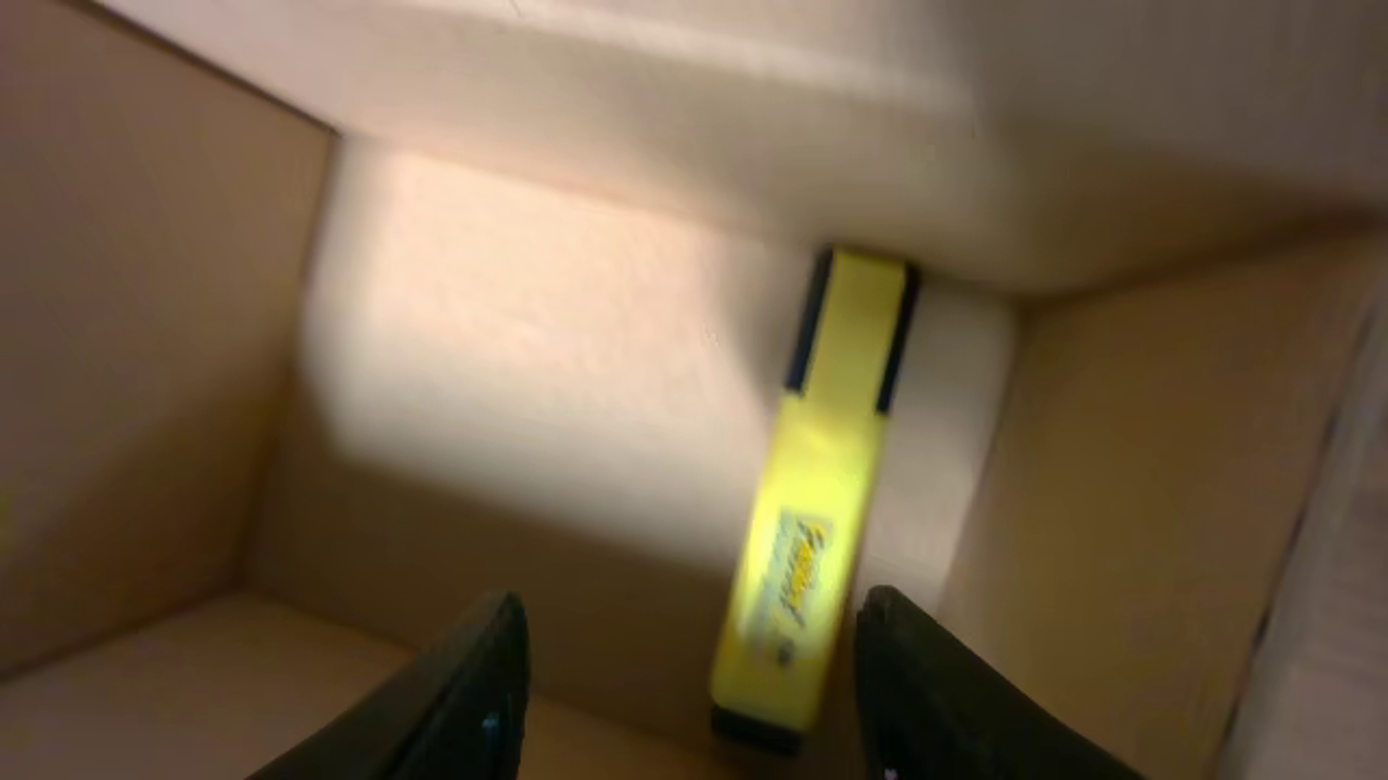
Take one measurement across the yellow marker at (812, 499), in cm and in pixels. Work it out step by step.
Actual span ≈ 2.3 cm
Opposite edges: (763, 487), (864, 513)
Span in the image = √((864 - 763)² + (513 - 487)²) = 104 px
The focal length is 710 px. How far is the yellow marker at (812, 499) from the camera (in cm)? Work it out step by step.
Distance from the camera = focal length · actual span / span in the image = 710 · 2.3 / 104 = 15.7 cm
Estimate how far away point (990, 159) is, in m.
0.091
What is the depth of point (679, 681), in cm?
17.5
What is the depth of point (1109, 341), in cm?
12.2
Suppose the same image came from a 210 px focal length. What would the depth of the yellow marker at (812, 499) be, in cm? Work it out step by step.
Distance from the camera = focal length · actual span / span in the image = 210 · 2.3 / 104 = 4.6 cm
